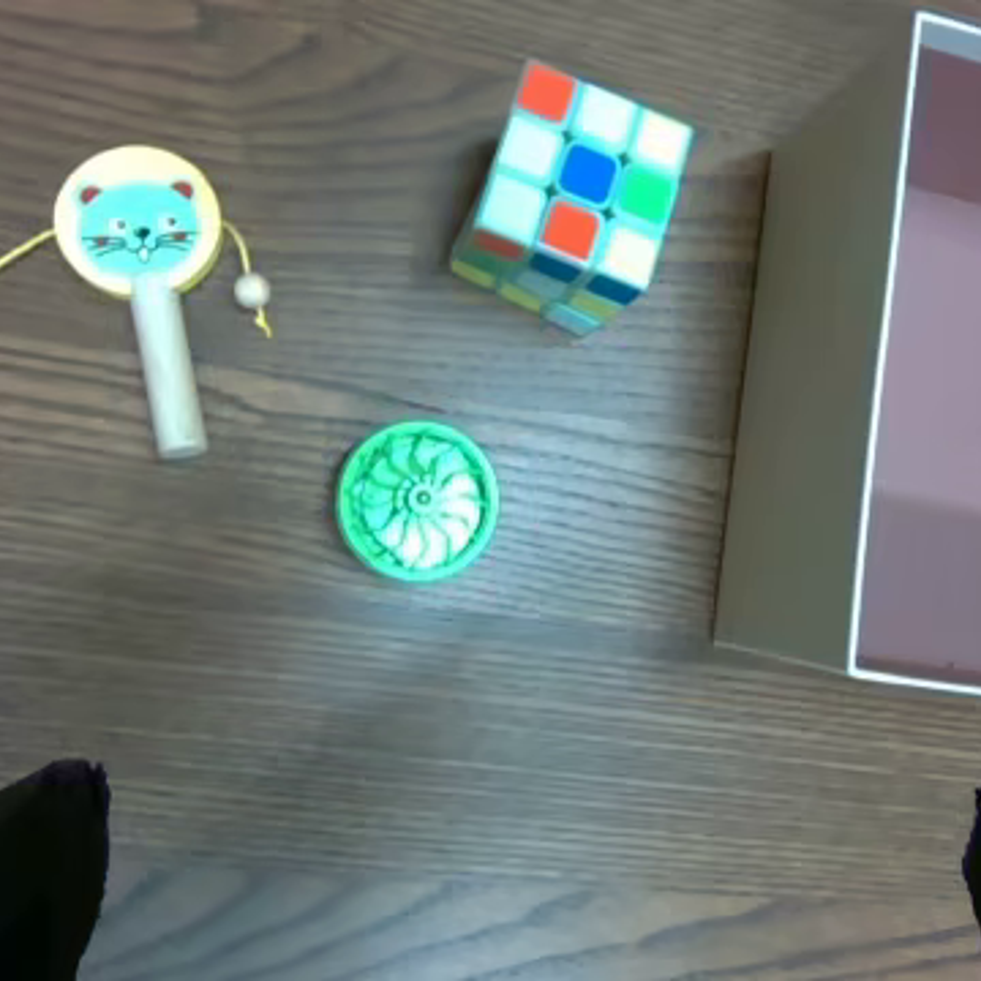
### How far from the camera would you say the cube at 559,241 is (cm)?
26 centimetres.

### Please work out how wide the cube at 559,241 is. (Unit: cm)
6 centimetres.

